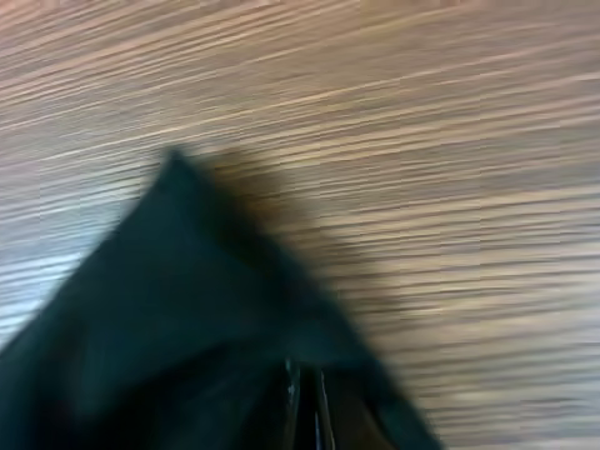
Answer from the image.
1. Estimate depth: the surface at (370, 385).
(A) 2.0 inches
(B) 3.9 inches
(B)
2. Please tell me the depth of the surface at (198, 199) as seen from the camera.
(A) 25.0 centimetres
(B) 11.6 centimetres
(B)
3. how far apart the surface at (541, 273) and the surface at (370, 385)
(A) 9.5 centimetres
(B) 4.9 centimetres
(B)
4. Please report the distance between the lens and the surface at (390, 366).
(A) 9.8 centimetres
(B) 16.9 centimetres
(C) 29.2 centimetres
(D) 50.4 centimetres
(A)
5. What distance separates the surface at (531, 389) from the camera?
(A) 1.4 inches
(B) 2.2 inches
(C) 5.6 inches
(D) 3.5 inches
(D)
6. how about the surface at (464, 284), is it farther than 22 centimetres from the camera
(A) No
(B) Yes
(A)
